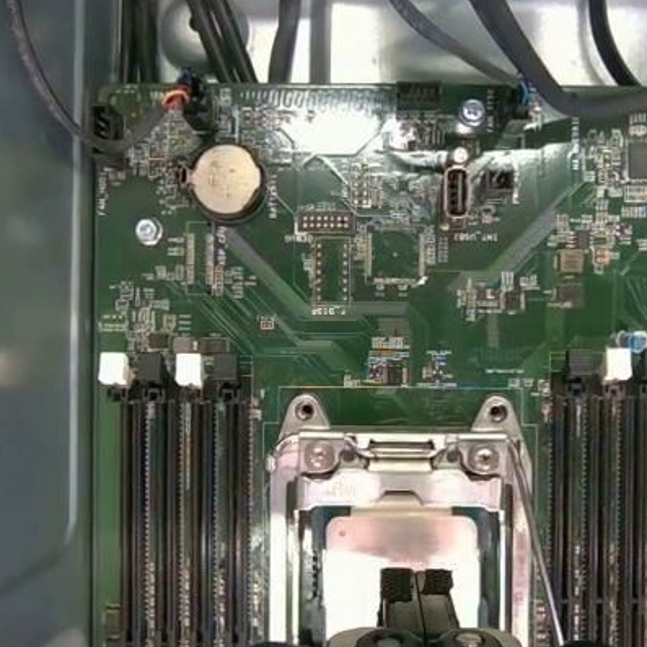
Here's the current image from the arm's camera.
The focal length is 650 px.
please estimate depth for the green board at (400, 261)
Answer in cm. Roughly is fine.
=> Roughly 19 centimeters.
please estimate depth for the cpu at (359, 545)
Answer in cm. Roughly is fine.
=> Roughly 18 centimeters.
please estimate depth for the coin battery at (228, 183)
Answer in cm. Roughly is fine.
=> Roughly 18 centimeters.
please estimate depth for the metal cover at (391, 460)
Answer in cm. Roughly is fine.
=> Roughly 18 centimeters.
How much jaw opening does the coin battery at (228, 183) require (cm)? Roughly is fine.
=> roughly 2 centimeters
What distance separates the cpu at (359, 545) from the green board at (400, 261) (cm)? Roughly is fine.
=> Somewhere around 8 centimeters.
